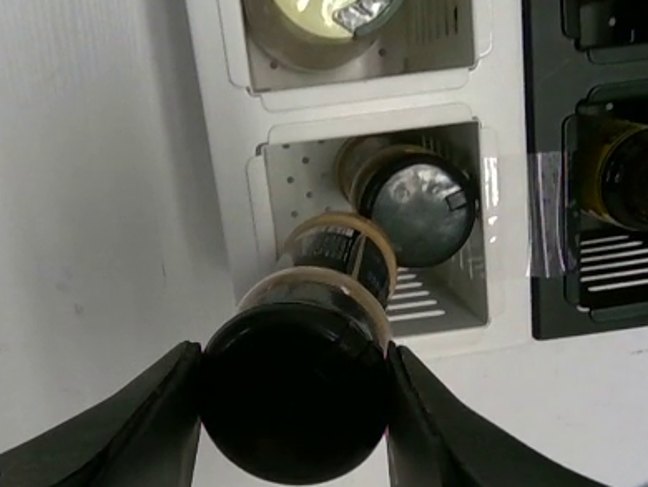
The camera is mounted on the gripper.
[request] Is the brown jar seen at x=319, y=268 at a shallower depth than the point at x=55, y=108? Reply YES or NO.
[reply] YES
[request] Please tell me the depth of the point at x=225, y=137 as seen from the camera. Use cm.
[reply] The camera is separated from the point at x=225, y=137 by 21.5 centimeters.
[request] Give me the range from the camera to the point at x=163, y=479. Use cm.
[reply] The point at x=163, y=479 has a depth from the camera of 10.5 centimeters.
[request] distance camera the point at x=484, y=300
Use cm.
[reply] The point at x=484, y=300 is at a depth of 24.1 centimeters.
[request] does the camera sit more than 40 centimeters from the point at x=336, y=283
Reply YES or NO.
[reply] NO
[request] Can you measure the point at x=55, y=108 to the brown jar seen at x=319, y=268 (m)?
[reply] The distance separating the point at x=55, y=108 and the brown jar seen at x=319, y=268 is roughly 0.226 meters.
